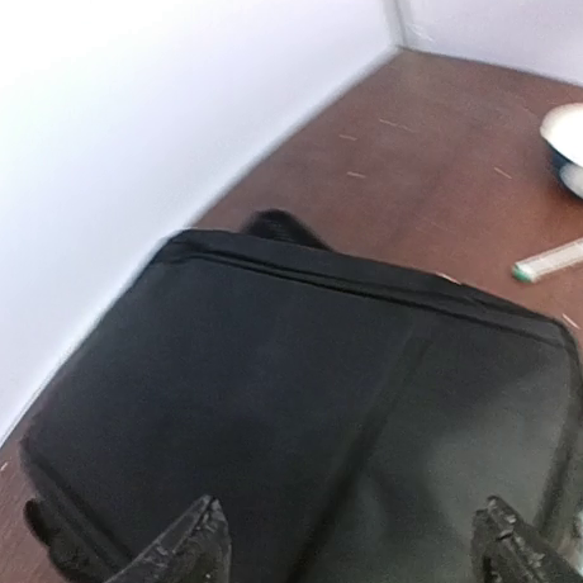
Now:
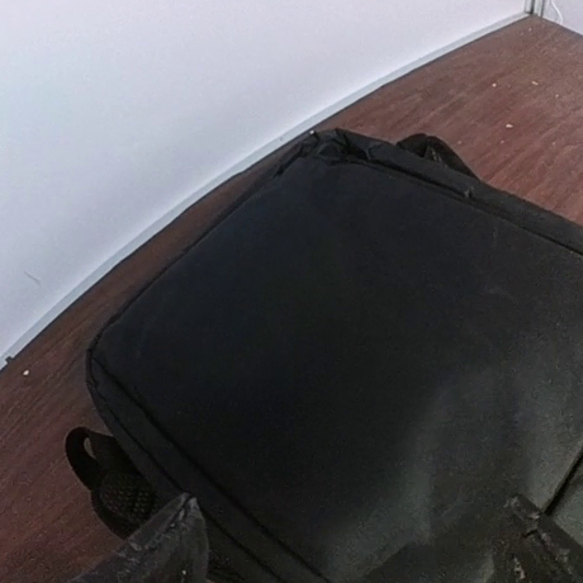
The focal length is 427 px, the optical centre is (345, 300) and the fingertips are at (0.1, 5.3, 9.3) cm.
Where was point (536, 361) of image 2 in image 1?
[292, 408]
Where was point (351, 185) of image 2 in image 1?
[185, 279]
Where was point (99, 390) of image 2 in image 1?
[30, 471]
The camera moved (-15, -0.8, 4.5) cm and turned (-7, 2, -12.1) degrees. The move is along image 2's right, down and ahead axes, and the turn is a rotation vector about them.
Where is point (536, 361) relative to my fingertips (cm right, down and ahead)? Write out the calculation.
Match in image 1: (292, 408)
Lens distortion: noticeable, but triangulation still works here
Without the rotation = (292, 408) rotated by (7, -2, 12.1) degrees = (262, 340)
Parallax in x = 262 - 536 = -274 px
Pixels from centre = 262 - 345 = -83 px
Depth = (focal length * move right - pixels from centre * move ahead) / parallax = (427 * (-15) - (-83) * 4.5) / (-274) = (-6405 - (-373.5)) / (-274) = -6031.5 / (-274) = 22.0 cm
Right of the camera ~ 10.7 cm
Down from the camera ~ 3.4 cm
Offset = (right, down, depth) - fingertips = (10.7, 3.4, 22.0) - (0.1, 5.3, 9.3) = (10.6, -1.9, 12.7) cm
Between the fingers? no
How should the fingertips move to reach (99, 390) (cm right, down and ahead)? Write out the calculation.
Match in image 1: (30, 471)
Lens distortion: too large to triangulate
Estimated depth ~ 24.5 cm
Right of the camera ~ -16.1 cm
Down from the camera ~ 6.0 cm
Offset = (right, down, depth) - fingertips = (-16.1, 6.0, 24.5) - (0.1, 5.3, 9.3) = (-16.2, 0.7, 15.2) cm
Between the fingers? no
